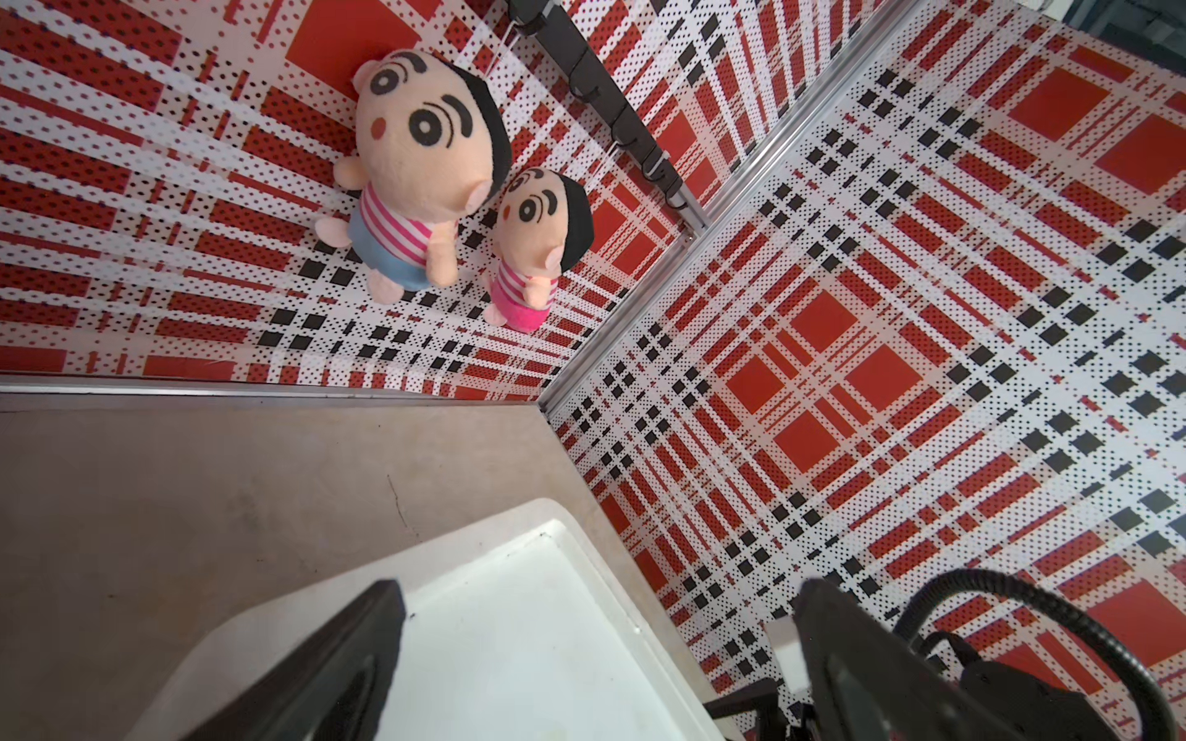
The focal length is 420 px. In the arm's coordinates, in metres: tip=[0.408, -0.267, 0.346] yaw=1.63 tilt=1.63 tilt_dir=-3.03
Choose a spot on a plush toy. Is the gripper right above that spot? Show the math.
Plush toy: at (430, 165)
Going straight down, the gripper lands: below the picture
Offset right in the picture ≈ -0.152 m
Offset up in the picture ≈ 0.253 m
Picture right, in the arm's axes = (cos(yaw), sin(yaw)) = (cos(1.63), sin(1.63)) = (-0.059, 0.998)
Picture up, in the arm's axes = (-sin(yaw), cos(yaw)) = (-0.998, -0.059)
Move = offset right × picture right + offset up × picture up = -0.152 × (-0.059, 0.998) + 0.253 × (-0.998, -0.059) = (-0.244, -0.167) m
New position = tip + move = (0.408, -0.267) + (-0.244, -0.167) = (0.164, -0.434) m
Distance to move = √((-0.244)² + (-0.167)²) = 0.296 m
Lined up (within 0.02 m)? 0.296 ≥ 0.02, so no
